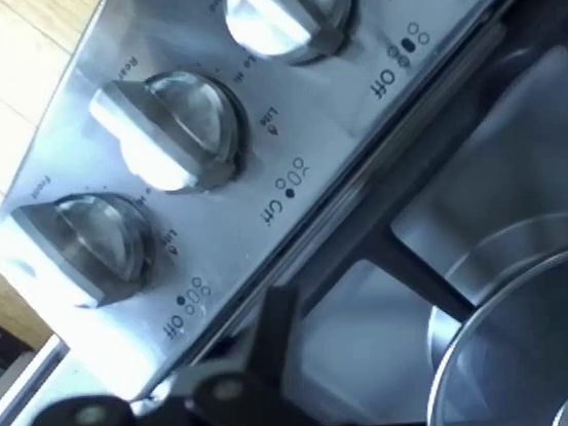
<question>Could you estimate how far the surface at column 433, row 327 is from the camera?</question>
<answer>14.7 inches</answer>
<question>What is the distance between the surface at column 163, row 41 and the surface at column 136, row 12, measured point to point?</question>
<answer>0.7 inches</answer>
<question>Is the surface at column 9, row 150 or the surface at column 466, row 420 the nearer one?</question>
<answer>The surface at column 466, row 420</answer>
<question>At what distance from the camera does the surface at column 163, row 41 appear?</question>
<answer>12.9 inches</answer>
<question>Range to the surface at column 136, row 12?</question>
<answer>13.1 inches</answer>
